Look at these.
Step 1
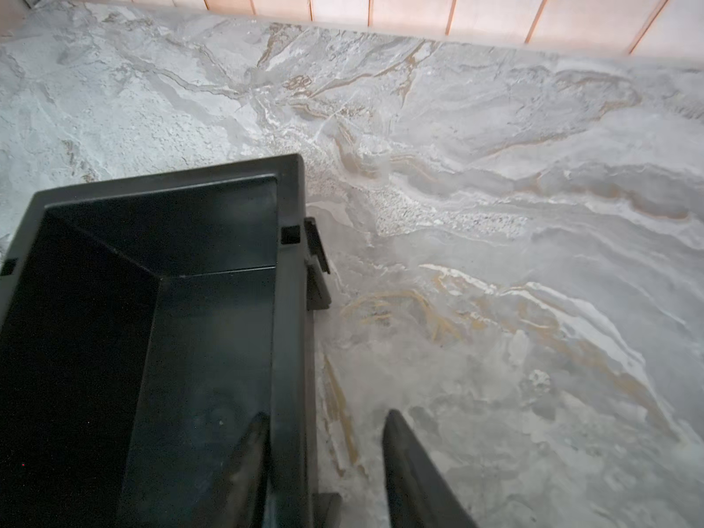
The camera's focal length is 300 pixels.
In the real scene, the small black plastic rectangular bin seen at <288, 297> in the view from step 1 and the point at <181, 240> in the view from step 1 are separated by 8cm, point to point.
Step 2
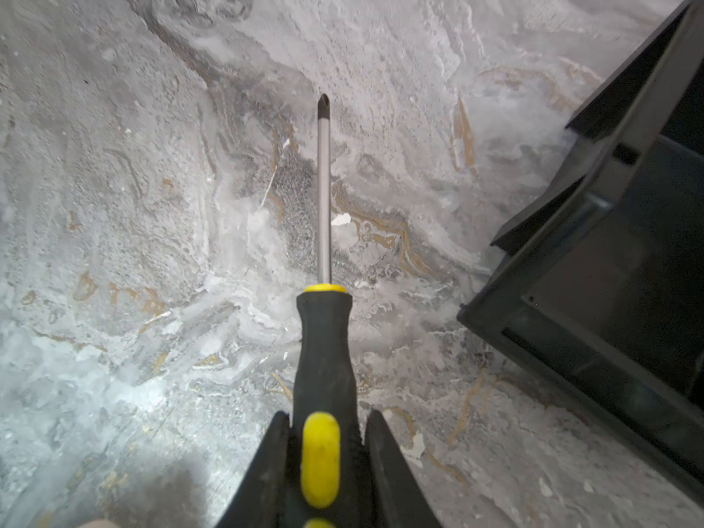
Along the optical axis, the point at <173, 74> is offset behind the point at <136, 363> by 5cm.
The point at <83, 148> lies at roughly 19cm from the camera.
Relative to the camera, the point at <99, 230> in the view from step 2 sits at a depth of 17cm.
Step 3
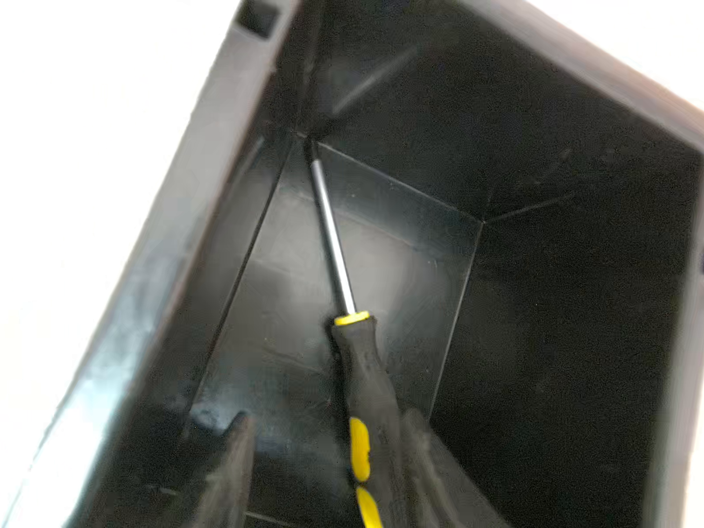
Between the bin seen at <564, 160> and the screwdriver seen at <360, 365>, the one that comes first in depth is the bin.
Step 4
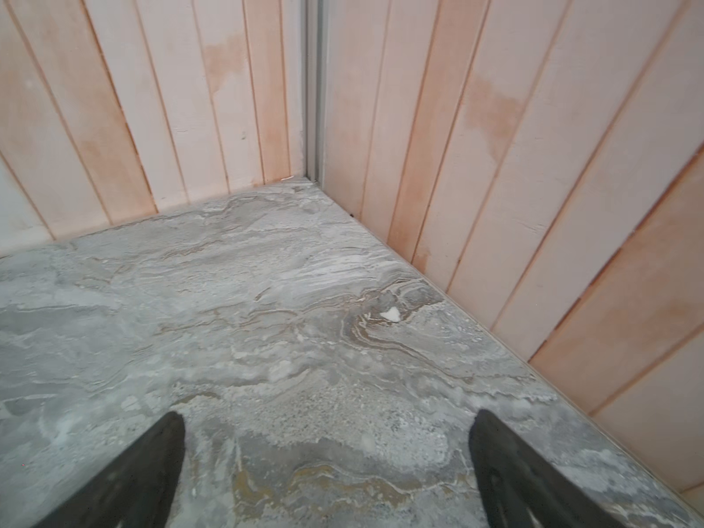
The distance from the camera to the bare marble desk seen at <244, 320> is 31cm.
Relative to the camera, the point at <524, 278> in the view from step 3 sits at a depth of 12cm.
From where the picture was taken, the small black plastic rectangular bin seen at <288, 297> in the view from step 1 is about 10cm away.
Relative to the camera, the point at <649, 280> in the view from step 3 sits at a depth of 9cm.
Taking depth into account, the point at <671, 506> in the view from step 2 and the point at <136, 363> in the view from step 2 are 27cm apart.
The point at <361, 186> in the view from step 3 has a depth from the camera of 14cm.
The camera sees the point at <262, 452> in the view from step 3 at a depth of 12cm.
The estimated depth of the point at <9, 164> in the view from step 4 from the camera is 32cm.
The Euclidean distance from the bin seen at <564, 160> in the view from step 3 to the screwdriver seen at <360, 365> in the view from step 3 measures 10cm.
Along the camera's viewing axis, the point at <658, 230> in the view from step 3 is 9cm out.
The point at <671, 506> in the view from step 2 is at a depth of 15cm.
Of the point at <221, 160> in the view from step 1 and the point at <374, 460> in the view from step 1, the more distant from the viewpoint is the point at <221, 160> in the view from step 1.
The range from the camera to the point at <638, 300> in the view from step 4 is 25cm.
